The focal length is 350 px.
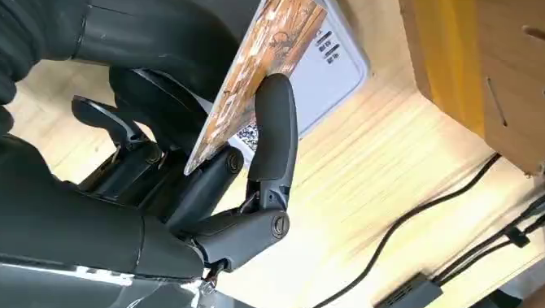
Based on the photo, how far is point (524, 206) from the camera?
41.2 cm

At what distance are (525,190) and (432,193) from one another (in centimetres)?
14.4

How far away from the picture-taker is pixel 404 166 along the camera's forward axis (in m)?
0.282

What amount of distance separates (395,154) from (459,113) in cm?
7.3

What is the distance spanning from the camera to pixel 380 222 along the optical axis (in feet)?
1.050

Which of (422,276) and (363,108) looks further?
(422,276)

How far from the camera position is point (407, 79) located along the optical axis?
228 millimetres

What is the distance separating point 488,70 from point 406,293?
1.062ft

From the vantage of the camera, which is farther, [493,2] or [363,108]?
[363,108]

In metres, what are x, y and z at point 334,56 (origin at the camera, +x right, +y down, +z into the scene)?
(0.028, -0.045, 0.162)

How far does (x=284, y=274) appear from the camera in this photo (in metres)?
0.314

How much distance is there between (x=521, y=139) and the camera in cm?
16.1

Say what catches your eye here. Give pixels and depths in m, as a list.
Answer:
- sensor (319, 56): 0.160 m

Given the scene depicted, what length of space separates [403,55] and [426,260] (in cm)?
27.7

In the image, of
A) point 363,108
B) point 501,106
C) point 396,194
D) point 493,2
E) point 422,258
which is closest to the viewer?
point 493,2

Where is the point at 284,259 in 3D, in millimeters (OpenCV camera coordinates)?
(9, 89, 300)

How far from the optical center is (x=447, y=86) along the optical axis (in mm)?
196

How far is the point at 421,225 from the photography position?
35.3 centimetres
